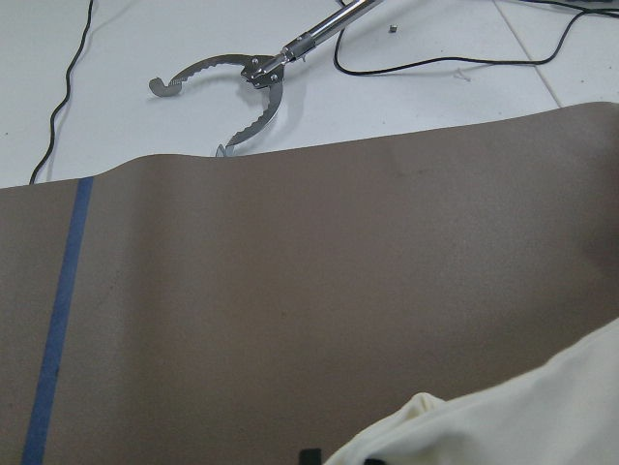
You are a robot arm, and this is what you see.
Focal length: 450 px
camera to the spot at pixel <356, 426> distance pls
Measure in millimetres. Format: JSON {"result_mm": 205}
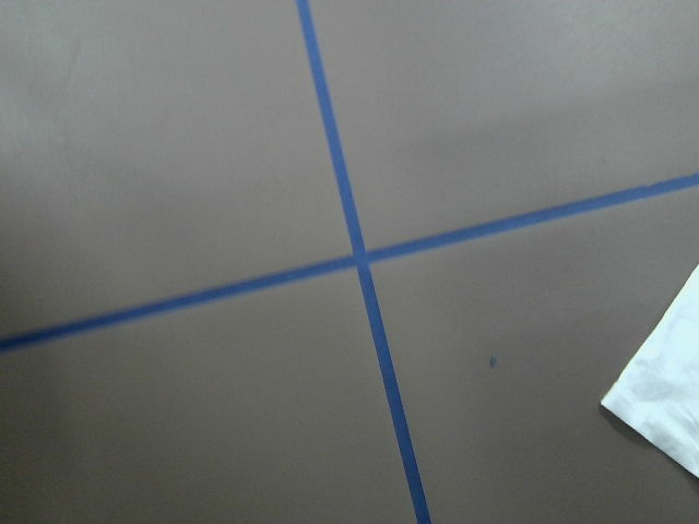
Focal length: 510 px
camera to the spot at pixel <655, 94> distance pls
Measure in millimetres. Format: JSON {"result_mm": 408}
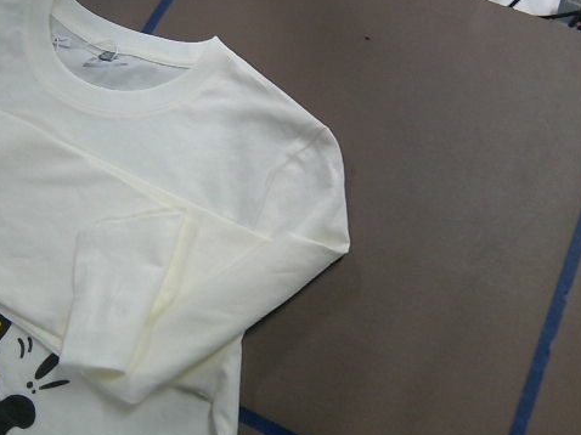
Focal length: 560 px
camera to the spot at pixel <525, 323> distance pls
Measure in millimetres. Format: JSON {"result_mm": 410}
